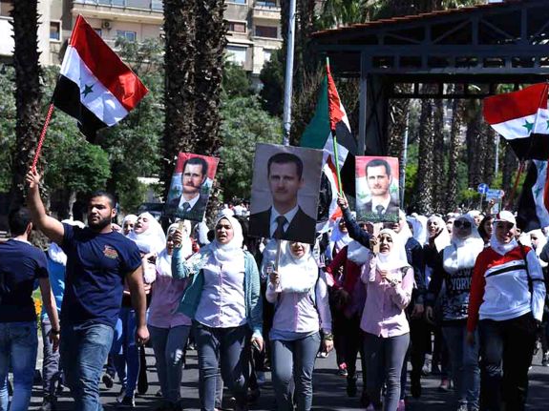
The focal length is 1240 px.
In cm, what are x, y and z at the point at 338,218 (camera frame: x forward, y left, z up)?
(1360, -70, -15)

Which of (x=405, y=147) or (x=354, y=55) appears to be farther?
(x=405, y=147)

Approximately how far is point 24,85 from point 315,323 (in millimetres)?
11567

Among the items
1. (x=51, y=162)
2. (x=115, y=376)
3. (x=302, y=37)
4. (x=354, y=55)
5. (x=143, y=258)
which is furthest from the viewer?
(x=51, y=162)

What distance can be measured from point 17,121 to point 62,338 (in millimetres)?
12740

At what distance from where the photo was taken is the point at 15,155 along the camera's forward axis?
20.3 m

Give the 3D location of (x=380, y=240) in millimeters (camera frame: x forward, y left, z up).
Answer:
(9740, -834, -278)

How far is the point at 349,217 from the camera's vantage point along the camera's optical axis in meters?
10.1

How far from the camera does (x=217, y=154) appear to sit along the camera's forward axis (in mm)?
19638

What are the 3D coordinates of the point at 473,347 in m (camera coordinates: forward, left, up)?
(10.20, -1.64, -1.17)

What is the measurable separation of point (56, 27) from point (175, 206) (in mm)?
59276

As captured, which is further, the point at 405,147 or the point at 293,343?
the point at 405,147

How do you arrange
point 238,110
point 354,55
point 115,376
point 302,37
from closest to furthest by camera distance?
point 115,376
point 354,55
point 302,37
point 238,110

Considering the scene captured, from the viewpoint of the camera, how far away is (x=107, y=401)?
11325 mm

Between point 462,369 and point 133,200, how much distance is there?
43.7 meters

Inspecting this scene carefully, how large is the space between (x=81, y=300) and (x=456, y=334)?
3.96m

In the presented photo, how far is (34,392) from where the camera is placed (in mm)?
11741

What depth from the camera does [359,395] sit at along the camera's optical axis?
1200cm

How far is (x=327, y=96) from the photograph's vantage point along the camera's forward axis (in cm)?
1195

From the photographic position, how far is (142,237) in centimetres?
1128

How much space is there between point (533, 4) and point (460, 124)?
26.6 meters

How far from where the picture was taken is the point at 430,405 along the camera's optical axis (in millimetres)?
11483

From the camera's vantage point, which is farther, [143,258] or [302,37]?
[302,37]
